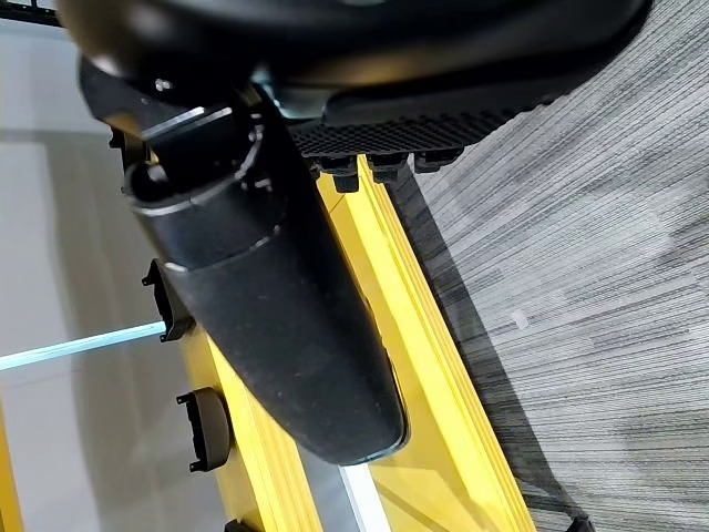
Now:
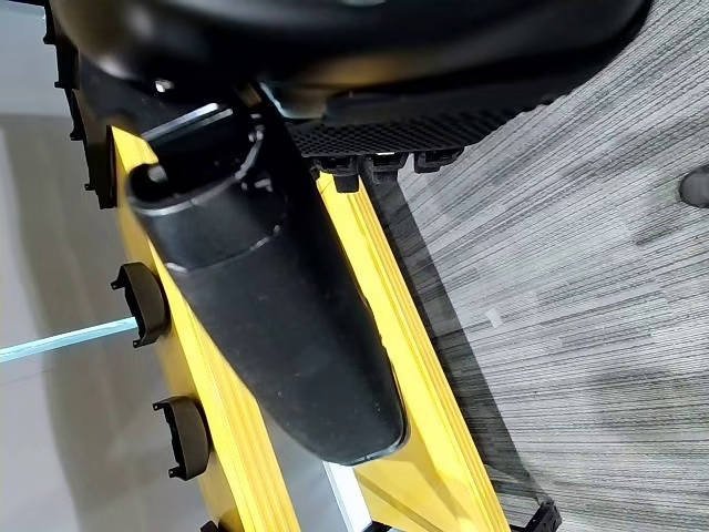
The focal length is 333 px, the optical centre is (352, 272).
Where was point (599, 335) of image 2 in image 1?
[633, 333]
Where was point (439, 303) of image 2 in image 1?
[462, 306]
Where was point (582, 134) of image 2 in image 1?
[606, 127]
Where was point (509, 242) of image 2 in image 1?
[533, 240]
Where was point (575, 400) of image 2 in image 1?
[609, 404]
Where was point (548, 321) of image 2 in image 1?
[578, 321]
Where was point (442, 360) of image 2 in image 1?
[467, 365]
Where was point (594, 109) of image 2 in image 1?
[618, 101]
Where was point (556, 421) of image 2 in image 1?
[589, 428]
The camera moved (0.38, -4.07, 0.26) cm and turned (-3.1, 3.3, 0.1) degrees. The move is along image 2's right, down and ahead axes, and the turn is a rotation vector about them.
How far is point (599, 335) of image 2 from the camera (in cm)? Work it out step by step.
In image 1: (633, 333)
Lens distortion: small
With the camera's turn undone = (633, 333) rotated by (3.1, -3.3, -0.1) degrees = (600, 312)
Parallax in y = 312 - 335 = -23 px
Pixels from centre = 312 - 272 = 40 px
Depth = (focal length × move down - pixels from centre × move ahead) / parallax = (333 × (-4.07) - 40 × 0.26) / (-23) = (-1355.31 - 10.4) / (-23) = -1365.71 / (-23) = 59.4 cm
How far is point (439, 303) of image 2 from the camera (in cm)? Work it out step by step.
In image 1: (462, 306)
Lens distortion: small
With the camera's turn undone = (462, 306) rotated by (3.1, -3.3, -0.1) degrees = (441, 287)
Parallax in y = 287 - 303 = -16 px
Pixels from centre = 287 - 272 = 15 px
Depth = (focal length × move down - pixels from centre × move ahead) / parallax = (333 × (-4.07) - 15 × 0.26) / (-16) = (-1355.31 - 3.9) / (-16) = -1359.21 / (-16) = 85.0 cm
